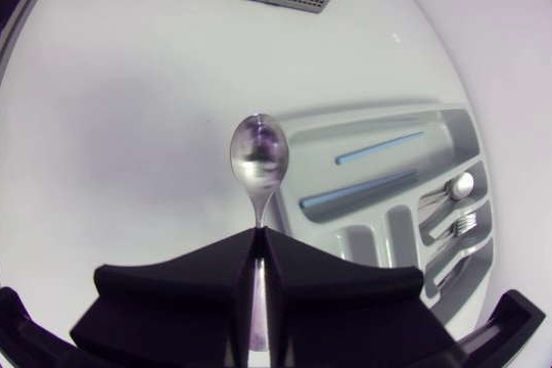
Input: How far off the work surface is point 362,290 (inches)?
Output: Roughly 5.9 in.
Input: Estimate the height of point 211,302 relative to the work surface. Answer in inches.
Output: Roughly 5.6 in.
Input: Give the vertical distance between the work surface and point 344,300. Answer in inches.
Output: Roughly 5.9 in.
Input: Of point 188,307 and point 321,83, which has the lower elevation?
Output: Point 321,83.
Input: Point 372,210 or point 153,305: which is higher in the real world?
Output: Point 153,305.
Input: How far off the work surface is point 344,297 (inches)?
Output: Roughly 5.9 in.
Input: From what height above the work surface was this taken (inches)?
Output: Roughly 7.3 in.
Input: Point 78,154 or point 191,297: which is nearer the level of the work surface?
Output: Point 78,154.
